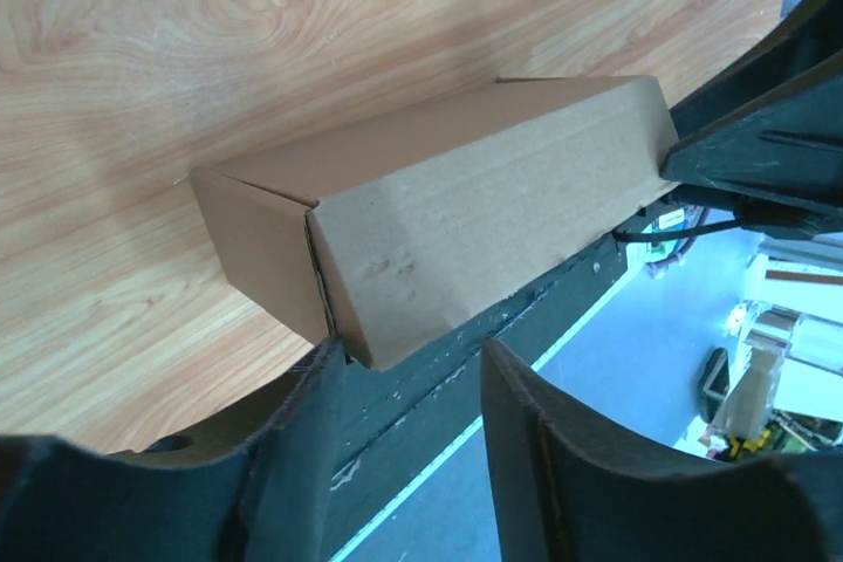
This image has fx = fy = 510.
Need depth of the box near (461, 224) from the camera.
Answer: Roughly 0.156 m.
